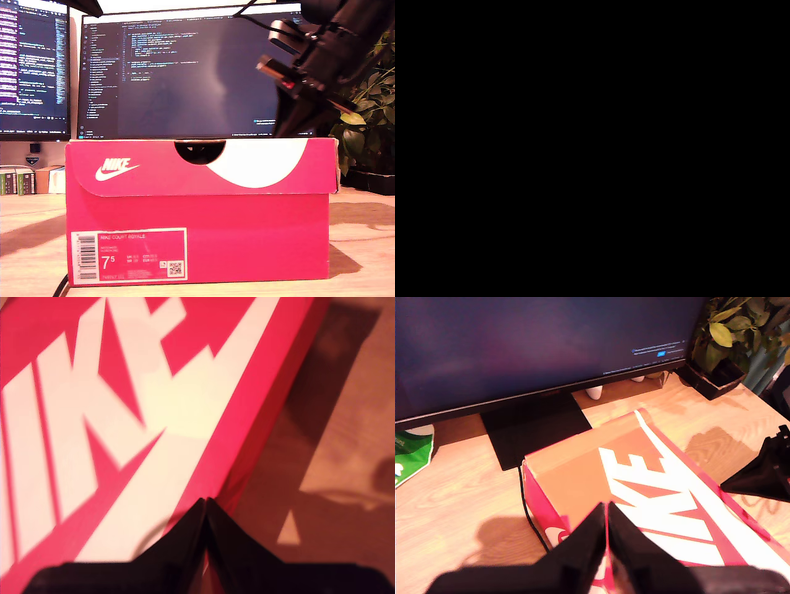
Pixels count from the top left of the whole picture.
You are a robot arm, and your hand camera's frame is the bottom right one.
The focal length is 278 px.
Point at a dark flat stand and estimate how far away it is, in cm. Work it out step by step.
Position in the image: (531, 424)
Endpoints: (492, 443), (579, 408)
Span in pixels = sqrt((579 - 492)^2 + (443 - 408)^2) = 94 px
Actual span: about 18.5 cm
Depth = focal length * actual span / span in pixels = 278 * 18.5 / 94 = 54.7 cm
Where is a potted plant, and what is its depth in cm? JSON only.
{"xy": [731, 334], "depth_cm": 53.4}
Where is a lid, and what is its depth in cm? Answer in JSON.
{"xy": [667, 482], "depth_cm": 37.5}
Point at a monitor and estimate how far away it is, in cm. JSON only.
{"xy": [536, 341], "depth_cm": 35.2}
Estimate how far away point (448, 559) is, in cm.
37.5
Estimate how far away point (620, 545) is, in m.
0.091
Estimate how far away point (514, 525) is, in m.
0.416
